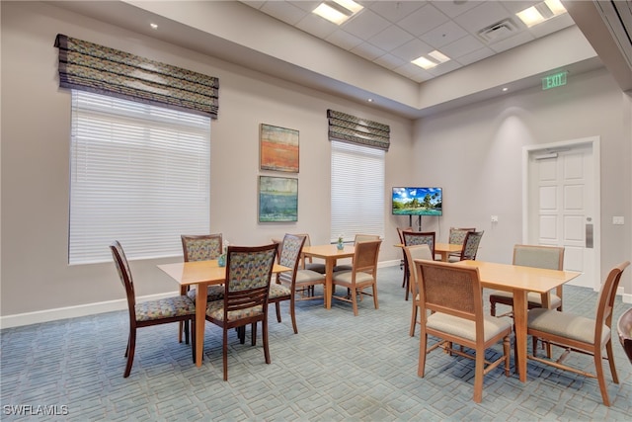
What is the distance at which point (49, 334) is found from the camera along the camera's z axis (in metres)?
3.21

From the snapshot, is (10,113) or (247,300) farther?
(10,113)

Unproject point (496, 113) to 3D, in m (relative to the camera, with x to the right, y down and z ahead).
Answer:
(3.71, -2.01, 6.32)

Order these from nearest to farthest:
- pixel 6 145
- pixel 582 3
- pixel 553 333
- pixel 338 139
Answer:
pixel 553 333 → pixel 582 3 → pixel 6 145 → pixel 338 139

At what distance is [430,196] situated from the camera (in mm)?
7137

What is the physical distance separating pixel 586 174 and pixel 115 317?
7485 millimetres

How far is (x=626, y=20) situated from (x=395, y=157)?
187 inches

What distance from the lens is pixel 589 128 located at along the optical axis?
5156 mm

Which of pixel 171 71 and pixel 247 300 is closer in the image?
pixel 247 300

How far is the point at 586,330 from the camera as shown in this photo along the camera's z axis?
2.17 m

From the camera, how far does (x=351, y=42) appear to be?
538cm

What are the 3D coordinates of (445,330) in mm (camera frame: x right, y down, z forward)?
(966, 889, 2285)

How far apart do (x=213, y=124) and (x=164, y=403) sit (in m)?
3.82

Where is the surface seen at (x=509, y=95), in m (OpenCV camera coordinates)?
(3.85, -2.30, 6.12)

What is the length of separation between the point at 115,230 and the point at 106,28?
2.56m

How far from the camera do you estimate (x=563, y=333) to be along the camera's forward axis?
2193 mm

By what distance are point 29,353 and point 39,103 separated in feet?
8.81

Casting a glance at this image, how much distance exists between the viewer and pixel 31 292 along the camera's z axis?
3.48 m

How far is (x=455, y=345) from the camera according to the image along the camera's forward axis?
3027 millimetres

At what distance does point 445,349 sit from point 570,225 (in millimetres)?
4387

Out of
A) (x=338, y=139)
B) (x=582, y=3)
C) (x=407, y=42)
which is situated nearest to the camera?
(x=582, y=3)

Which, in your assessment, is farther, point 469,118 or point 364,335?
point 469,118

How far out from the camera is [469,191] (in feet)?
22.2
